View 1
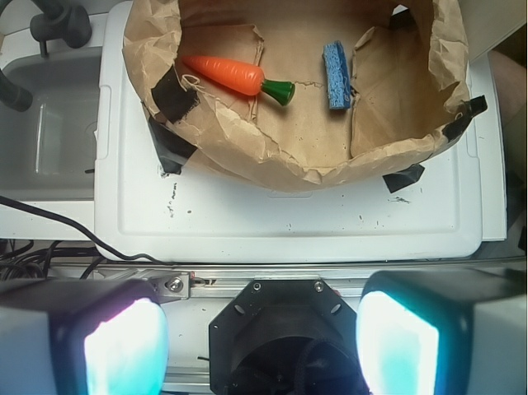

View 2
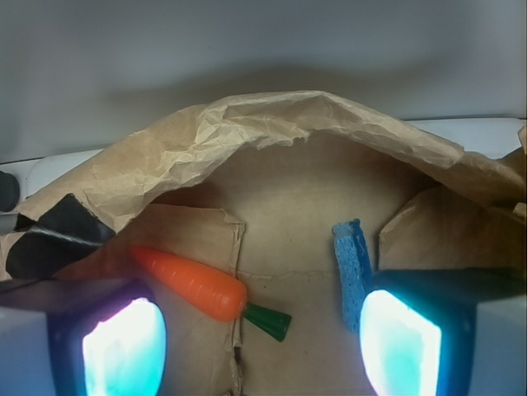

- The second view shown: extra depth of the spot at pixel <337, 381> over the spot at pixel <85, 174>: 92 mm
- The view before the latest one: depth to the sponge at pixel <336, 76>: 267 mm
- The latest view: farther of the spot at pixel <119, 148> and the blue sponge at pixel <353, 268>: the blue sponge at pixel <353, 268>
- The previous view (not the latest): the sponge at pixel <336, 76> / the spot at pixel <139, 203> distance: 242 mm
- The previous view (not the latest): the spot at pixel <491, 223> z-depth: 274 mm
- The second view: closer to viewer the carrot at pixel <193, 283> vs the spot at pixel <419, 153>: the spot at pixel <419, 153>
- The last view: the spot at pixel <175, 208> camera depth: 198 mm
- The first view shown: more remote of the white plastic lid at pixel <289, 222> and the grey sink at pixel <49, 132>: the grey sink
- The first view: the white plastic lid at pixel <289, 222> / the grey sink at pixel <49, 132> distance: 320 mm
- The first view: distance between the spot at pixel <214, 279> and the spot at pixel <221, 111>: 183 mm
